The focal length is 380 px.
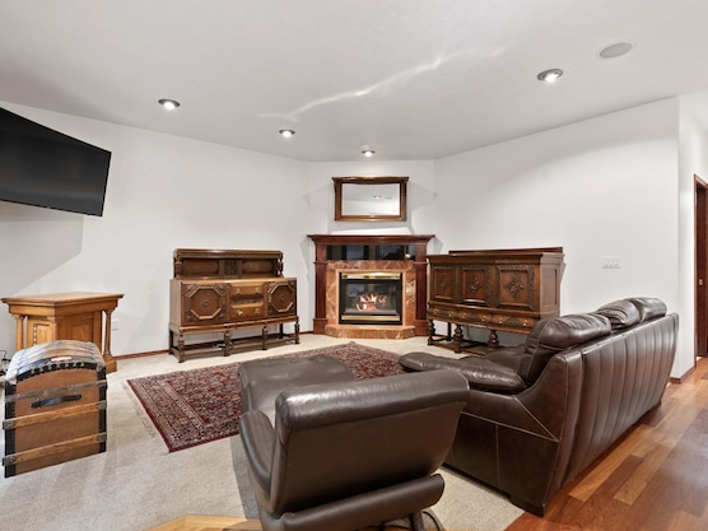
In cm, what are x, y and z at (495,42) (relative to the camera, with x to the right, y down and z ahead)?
(105, -164, 273)

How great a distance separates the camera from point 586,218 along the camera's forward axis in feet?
13.7

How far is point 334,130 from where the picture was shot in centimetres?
466

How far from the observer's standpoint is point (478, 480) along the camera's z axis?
80.0 inches

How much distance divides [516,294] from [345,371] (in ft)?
8.19

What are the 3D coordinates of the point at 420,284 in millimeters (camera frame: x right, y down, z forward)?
(1031, 291, 5734)

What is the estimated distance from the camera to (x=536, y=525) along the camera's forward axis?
5.48 ft

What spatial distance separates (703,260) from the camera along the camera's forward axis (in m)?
4.36

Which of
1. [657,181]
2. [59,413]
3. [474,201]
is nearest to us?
[59,413]

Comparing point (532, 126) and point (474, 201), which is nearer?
point (532, 126)

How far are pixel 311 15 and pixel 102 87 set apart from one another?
7.57 ft

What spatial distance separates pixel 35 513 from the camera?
5.95 ft

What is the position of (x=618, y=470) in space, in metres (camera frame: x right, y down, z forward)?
(1.52, 1.17, 2.11)

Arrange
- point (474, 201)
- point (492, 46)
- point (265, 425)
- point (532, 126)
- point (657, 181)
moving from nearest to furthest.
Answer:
point (265, 425), point (492, 46), point (657, 181), point (532, 126), point (474, 201)

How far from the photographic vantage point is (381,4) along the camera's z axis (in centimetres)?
234

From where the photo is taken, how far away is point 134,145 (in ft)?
15.4

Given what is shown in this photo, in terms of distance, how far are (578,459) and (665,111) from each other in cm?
363

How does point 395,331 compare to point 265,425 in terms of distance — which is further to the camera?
point 395,331

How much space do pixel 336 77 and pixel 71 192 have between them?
2.85 m

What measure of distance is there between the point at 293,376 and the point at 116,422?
1433mm

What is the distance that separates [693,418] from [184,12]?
4.66m

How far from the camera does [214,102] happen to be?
390 centimetres

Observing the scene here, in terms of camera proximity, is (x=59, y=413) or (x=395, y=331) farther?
(x=395, y=331)
